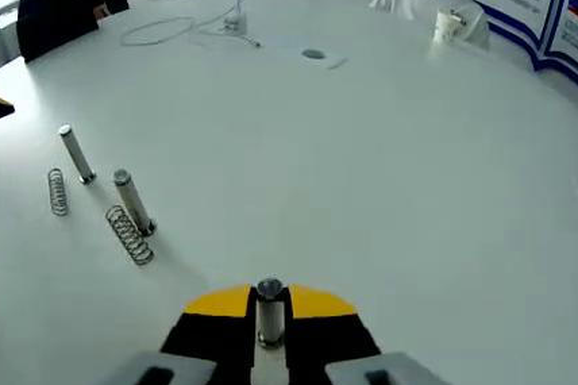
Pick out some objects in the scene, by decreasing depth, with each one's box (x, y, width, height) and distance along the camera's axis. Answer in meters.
- metal coil spring: [47, 168, 22, 48], 0.200 m
- metal coil spring: [105, 205, 49, 60], 0.193 m

